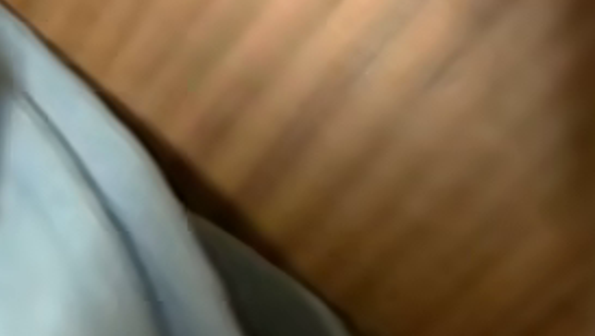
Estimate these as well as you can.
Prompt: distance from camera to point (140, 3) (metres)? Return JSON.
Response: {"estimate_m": 0.088}

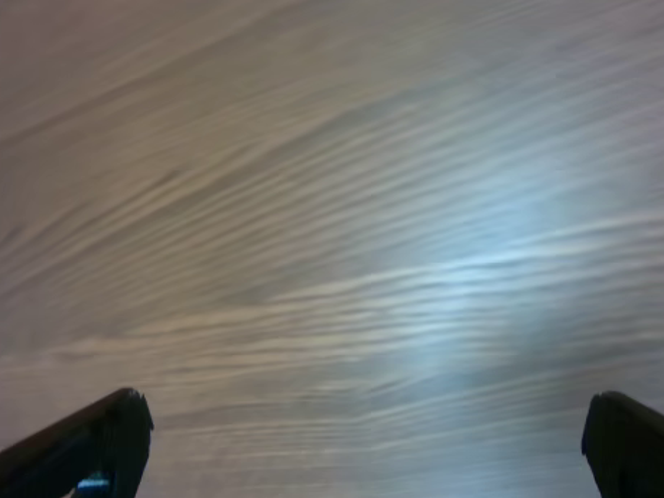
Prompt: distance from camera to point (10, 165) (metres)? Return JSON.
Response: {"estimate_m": 0.474}

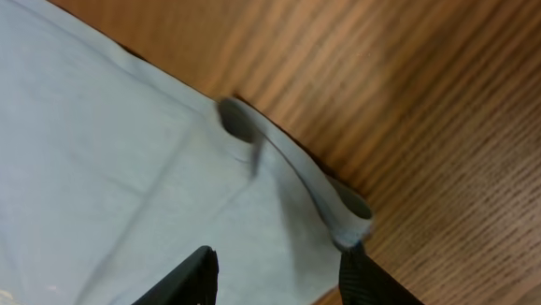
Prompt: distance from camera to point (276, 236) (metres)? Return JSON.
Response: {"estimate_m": 0.156}

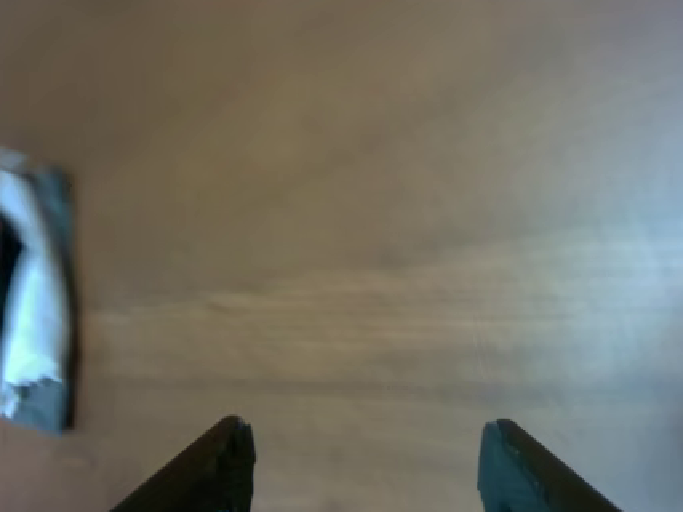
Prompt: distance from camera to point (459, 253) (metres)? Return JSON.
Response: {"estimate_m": 0.316}

